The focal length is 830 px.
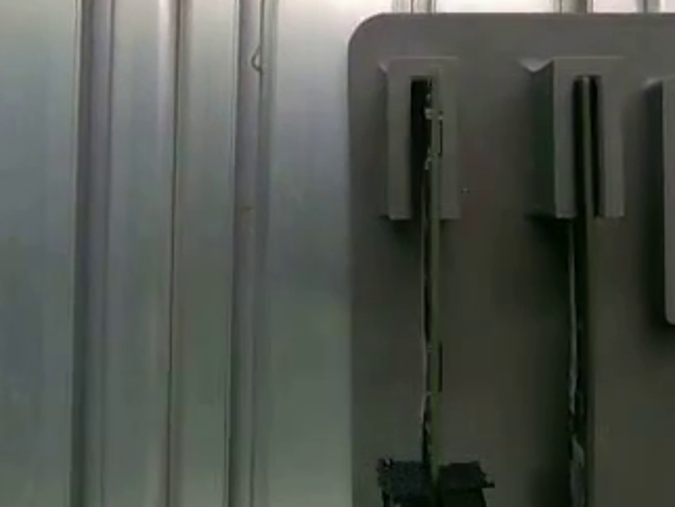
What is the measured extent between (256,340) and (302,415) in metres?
0.02

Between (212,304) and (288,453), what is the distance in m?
0.04

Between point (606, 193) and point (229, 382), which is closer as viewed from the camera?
point (606, 193)

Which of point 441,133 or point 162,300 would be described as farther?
point 162,300

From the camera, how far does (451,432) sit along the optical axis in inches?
8.00

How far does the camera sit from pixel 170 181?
21.0 centimetres

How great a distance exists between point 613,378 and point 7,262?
0.15m

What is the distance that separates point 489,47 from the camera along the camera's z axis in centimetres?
19.8

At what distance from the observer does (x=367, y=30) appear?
0.655ft

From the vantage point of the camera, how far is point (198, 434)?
8.42 inches

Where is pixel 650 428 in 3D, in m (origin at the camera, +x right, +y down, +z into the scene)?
(0.077, 0.043, 0.202)

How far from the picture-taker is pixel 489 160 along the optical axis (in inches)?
7.82

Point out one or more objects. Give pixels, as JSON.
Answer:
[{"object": "ram", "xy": [430, 298]}]

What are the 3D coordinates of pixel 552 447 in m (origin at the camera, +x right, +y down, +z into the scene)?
(0.053, 0.047, 0.203)

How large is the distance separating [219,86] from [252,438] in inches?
3.50

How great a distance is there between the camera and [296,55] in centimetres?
20.4

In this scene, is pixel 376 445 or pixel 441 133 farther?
pixel 376 445

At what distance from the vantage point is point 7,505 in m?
0.22
